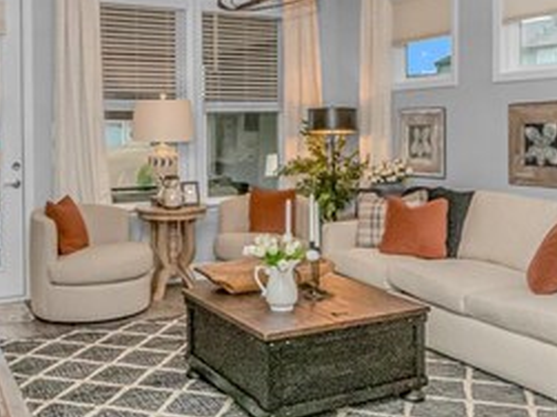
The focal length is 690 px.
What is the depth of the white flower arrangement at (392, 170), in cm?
566.8
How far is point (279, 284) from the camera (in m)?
3.322
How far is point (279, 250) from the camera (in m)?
3.316
